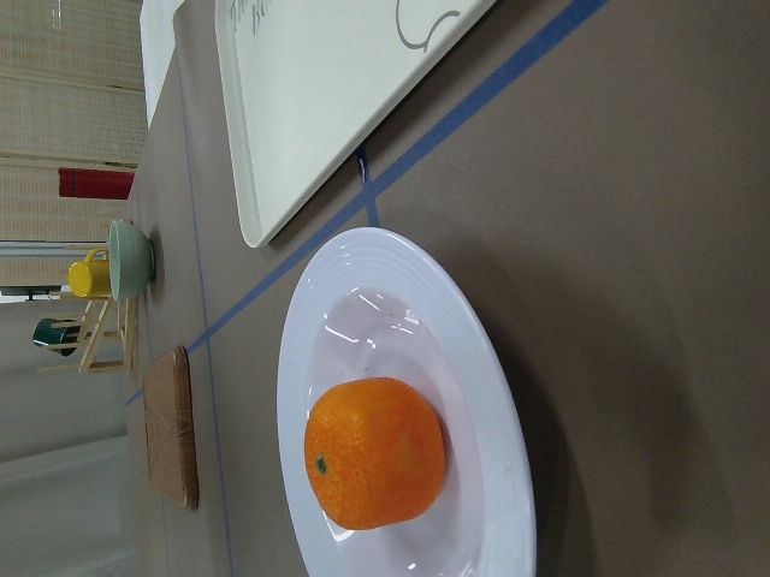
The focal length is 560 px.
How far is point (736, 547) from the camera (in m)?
0.16
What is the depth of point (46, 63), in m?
1.98
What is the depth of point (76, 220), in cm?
184.3
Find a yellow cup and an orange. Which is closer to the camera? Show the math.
Yellow cup: pixel (89, 275), depth ~ 100.6 cm
Orange: pixel (375, 462), depth ~ 23.3 cm
Compare the depths: 23.3 < 100.6
Closer to the camera: orange
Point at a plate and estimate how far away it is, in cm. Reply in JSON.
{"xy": [375, 309], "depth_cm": 28.6}
